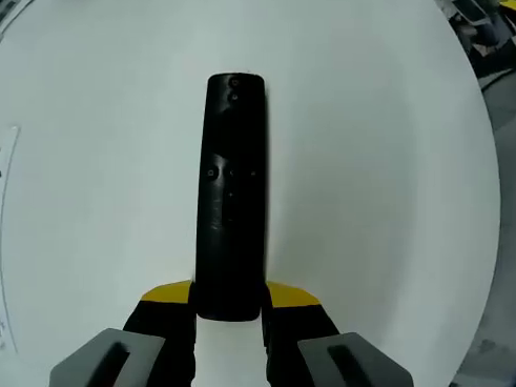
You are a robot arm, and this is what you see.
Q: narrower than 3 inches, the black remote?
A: yes
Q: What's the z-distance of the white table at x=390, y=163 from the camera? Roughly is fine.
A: approximately 5 inches
